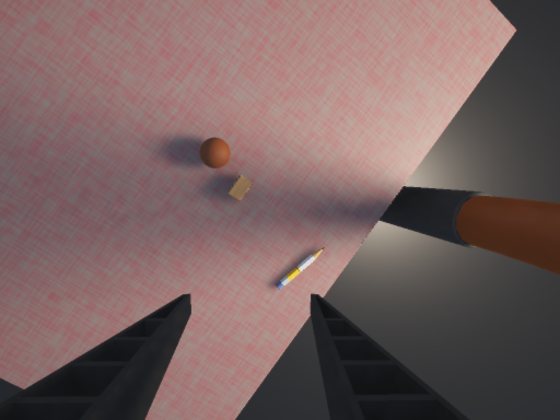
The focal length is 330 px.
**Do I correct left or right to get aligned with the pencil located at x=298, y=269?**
Right.

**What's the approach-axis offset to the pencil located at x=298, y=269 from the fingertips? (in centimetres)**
31.7 centimetres.

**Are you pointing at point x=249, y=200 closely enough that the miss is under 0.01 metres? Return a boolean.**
False

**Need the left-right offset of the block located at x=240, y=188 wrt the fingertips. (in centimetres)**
Left 3.5 centimetres.

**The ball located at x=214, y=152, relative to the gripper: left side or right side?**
Left.

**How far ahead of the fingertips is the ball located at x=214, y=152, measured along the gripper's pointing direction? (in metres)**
0.275 metres.

